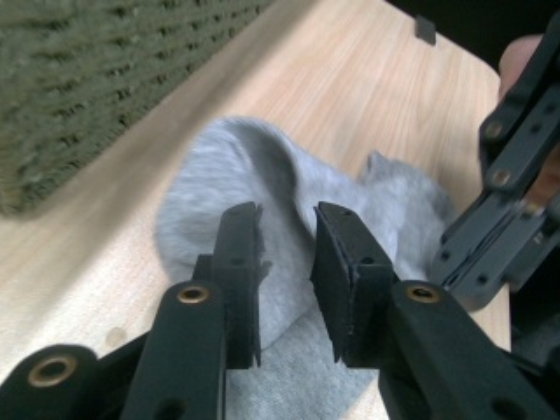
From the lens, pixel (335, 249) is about 8.5 cm away.
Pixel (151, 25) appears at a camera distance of 13.9 cm.
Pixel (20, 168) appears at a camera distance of 10.9 cm.
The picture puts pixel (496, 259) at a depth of 12.8 cm.
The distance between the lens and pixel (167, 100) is 18.3 cm.
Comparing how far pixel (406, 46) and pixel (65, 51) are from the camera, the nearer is pixel (65, 51).
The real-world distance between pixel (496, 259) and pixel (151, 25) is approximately 14.6 cm.
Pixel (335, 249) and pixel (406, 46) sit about 30.5 cm from each other.
